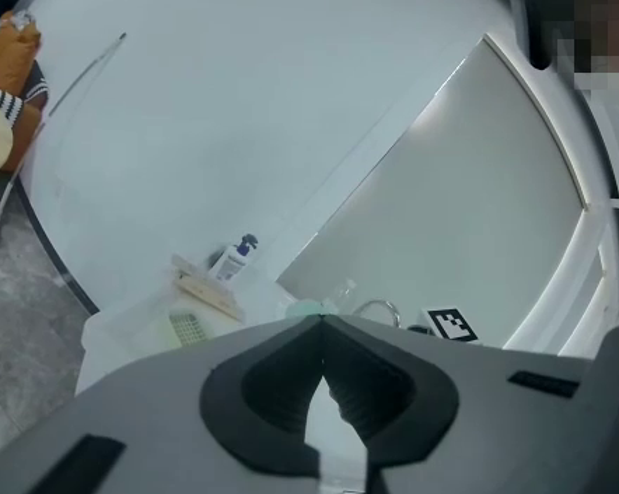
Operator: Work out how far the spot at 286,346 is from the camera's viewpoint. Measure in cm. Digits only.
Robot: 8.4
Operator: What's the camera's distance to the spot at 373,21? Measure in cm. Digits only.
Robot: 50.1
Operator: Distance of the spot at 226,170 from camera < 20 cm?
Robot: No.
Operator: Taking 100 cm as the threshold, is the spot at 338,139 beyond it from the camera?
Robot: No.
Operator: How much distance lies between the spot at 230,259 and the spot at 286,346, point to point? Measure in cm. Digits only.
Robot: 49.3
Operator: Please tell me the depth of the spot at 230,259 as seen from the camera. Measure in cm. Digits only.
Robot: 53.7
